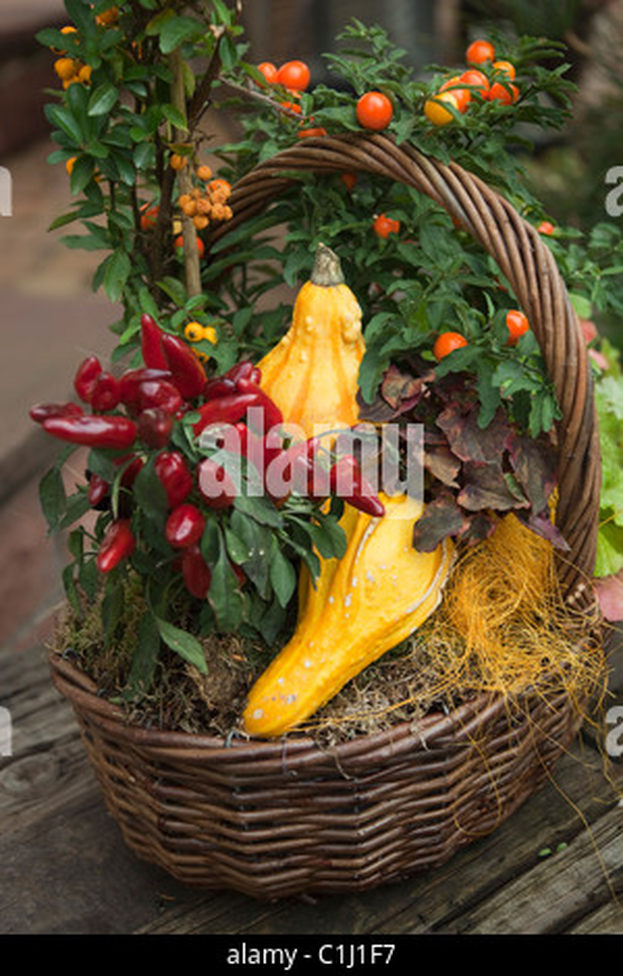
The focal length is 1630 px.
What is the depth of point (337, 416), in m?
0.96
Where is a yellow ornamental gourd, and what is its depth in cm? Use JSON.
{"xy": [351, 615], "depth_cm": 90.0}
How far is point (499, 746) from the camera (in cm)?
91.1
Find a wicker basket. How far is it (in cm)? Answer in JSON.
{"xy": [399, 765], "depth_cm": 87.5}
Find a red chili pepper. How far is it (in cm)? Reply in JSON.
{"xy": [94, 430], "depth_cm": 80.9}
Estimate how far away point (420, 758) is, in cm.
87.9
